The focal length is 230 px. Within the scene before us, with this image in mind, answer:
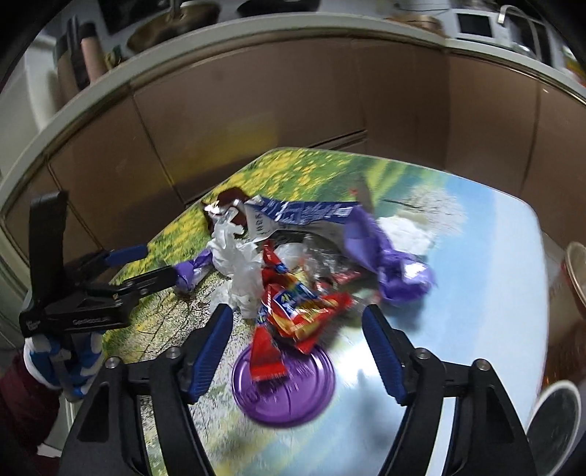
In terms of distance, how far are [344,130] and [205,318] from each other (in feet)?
1.985

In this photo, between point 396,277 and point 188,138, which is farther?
point 188,138

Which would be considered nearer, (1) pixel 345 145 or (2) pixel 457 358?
(2) pixel 457 358

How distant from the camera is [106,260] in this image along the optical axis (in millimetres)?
181

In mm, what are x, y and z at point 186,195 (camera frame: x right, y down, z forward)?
(-262, -128, 480)

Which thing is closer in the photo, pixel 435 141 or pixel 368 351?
pixel 368 351

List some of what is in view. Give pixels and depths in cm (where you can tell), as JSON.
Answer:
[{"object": "round purple lid", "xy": [286, 388], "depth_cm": 14.0}, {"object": "tan bin", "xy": [575, 271]}, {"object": "white-rimmed bin", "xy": [557, 417]}, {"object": "table", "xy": [476, 256], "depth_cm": 19.3}, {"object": "red snack bag", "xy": [300, 304], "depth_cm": 15.0}, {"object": "big purple wrapper", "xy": [388, 264], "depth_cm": 17.8}]

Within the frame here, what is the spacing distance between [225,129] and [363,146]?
0.433m

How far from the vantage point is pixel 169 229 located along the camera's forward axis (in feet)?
1.229

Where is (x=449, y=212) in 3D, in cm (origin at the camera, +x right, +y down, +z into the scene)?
(20.3, -4.9, 24.8)

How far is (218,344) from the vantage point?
3.37 inches

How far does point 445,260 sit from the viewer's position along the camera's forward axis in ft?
0.667

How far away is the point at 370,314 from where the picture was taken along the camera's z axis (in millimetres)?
100

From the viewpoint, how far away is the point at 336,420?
13.0cm

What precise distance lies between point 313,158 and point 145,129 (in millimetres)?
366

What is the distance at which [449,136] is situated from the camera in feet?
2.714

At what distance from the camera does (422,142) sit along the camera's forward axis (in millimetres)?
771

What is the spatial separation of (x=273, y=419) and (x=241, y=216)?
247mm
